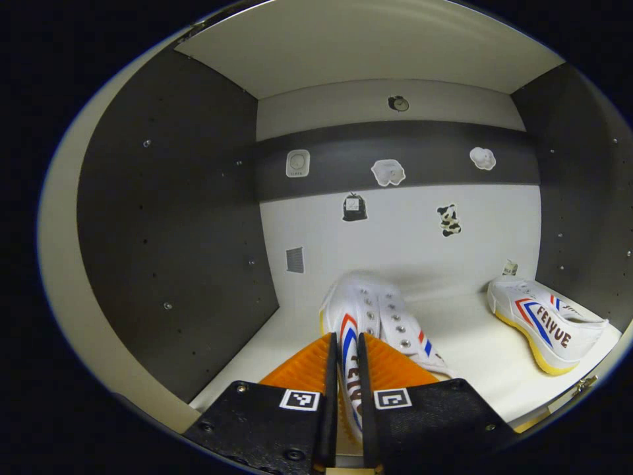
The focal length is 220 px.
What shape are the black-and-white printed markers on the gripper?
The printed markers are square.

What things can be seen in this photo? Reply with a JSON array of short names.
["white sneakers", "gripper with orange fingers", "stickers on the back wall", "dark side panels", "white shelf surface"]

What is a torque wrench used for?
A torque wrench is used to tighten a nut or bolt to a set amount of torque.

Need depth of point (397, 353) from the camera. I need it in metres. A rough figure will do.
0.10 m

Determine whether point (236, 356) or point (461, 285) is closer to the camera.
point (236, 356)

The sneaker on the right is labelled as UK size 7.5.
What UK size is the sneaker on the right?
UK size 7.5

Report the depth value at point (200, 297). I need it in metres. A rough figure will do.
0.18 m

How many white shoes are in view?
Two shoes

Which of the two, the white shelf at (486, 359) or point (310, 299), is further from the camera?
point (310, 299)

